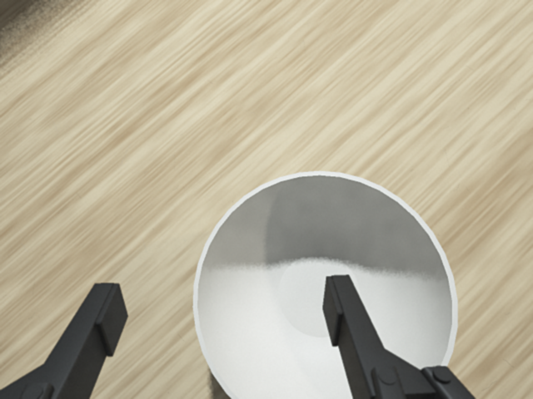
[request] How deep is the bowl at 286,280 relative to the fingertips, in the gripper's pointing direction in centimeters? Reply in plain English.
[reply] 11.1 centimeters from the fingertips.
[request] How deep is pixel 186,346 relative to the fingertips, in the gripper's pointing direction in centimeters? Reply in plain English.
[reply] 9.1 centimeters from the fingertips.
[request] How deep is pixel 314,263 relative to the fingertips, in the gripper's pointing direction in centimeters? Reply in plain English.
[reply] 11.7 centimeters from the fingertips.
